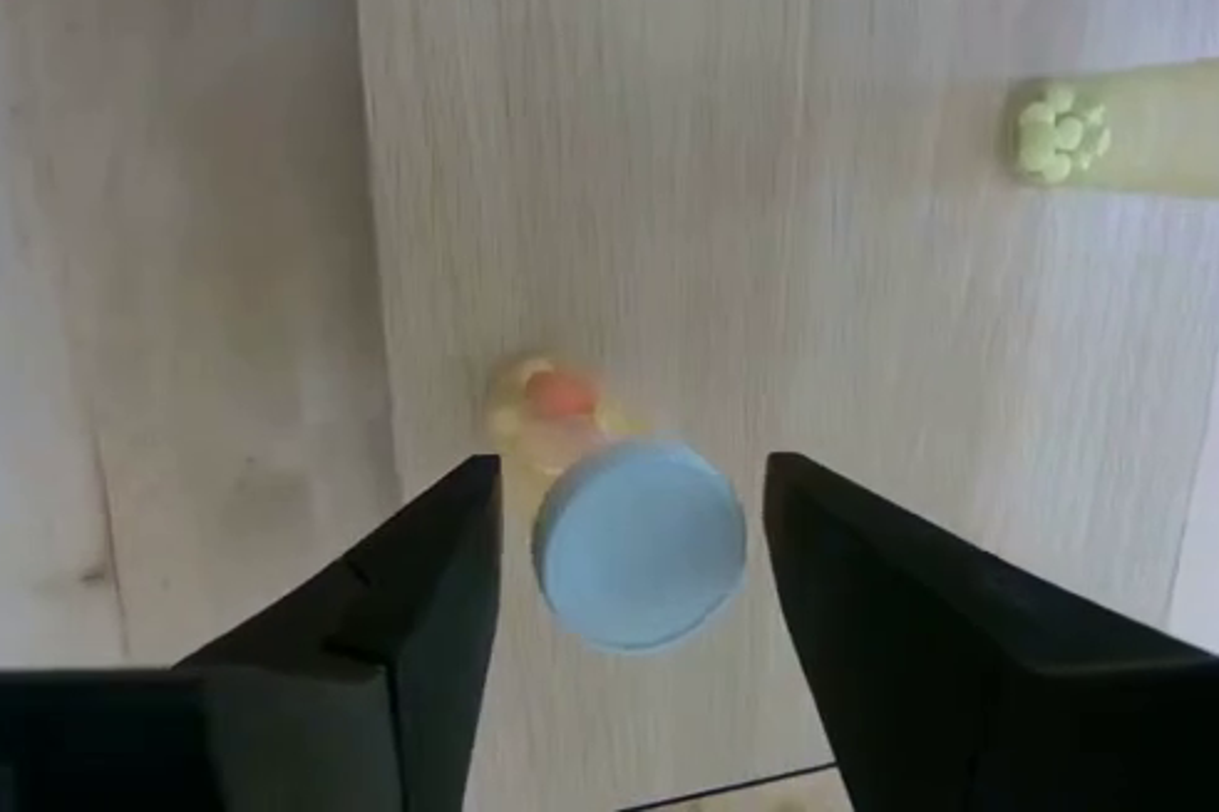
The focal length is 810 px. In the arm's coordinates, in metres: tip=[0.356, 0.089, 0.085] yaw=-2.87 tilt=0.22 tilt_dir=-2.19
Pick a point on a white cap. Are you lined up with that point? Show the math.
White cap: pixel (639, 547)
Spot straight below the gripper: (654, 496)
Gap right in the picture: about -0.006 m
Gap up in the picture: about -0.002 m
Picture right, in the arm's axes = (cos(yaw), sin(yaw)) = (cos(-2.87), sin(-2.87)) = (-0.963, -0.268)
Picture up, in the arm's axes = (-sin(yaw), cos(yaw)) = (0.268, -0.963)
Move = gap right * picture right + gap up * picture up = -0.006 * (-0.963, -0.268) + (-0.002) * (0.268, -0.963) = (0.005, 0.004) m
Goal = tip + move = (0.356, 0.089) + (0.005, 0.004) = (0.361, 0.093) m
Distance to move = sqrt(0.005^2 + 0.004^2) = 0.006 m
Lined up (within 0.02 m)? 0.006 < 0.02, so yes
